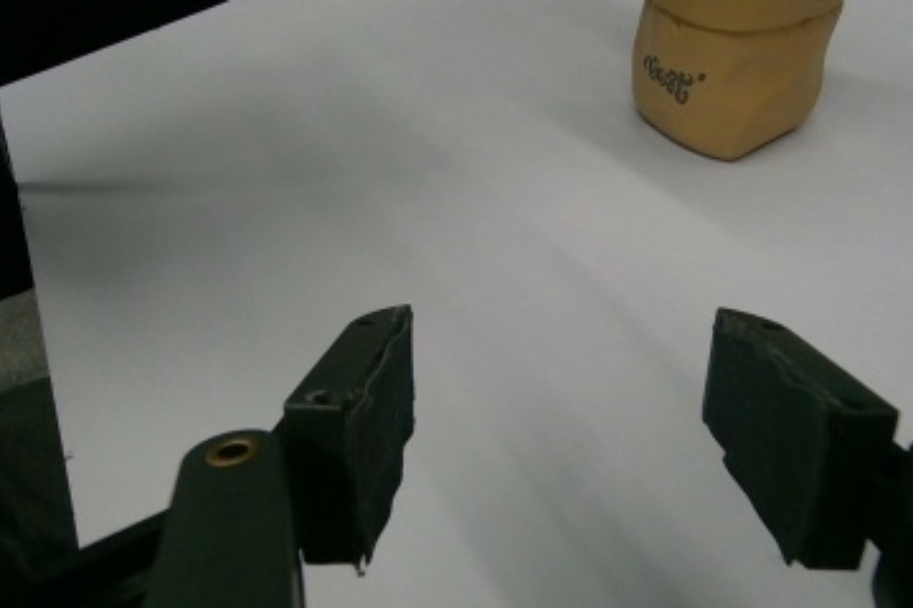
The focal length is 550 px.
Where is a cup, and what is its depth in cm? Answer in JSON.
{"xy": [731, 69], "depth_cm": 21.5}
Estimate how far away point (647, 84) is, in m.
0.252
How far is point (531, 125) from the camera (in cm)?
28.6
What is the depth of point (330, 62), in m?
0.370
